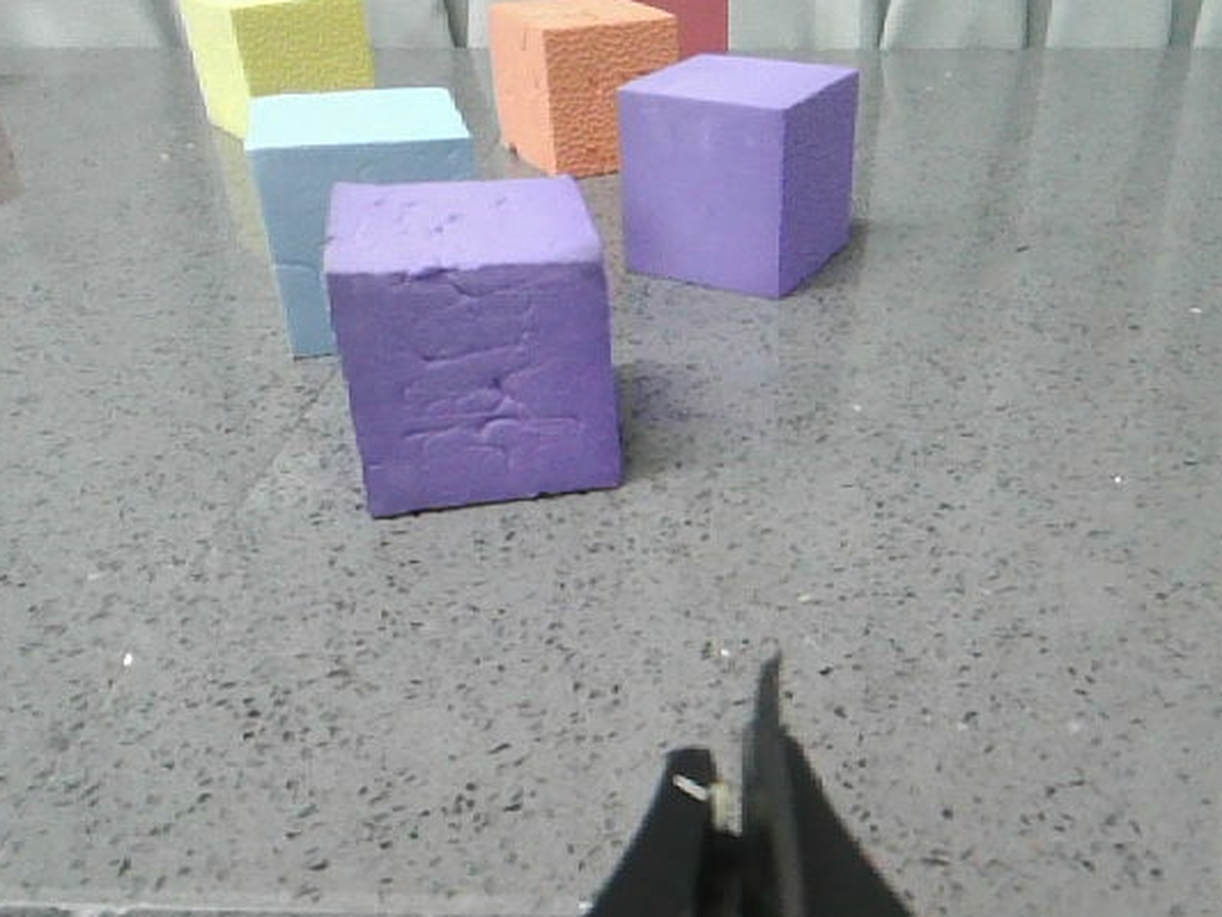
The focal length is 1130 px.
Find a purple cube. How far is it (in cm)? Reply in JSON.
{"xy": [472, 311], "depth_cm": 24.2}
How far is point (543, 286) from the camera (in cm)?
24.3
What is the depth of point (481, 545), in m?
0.254
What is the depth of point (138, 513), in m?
0.266
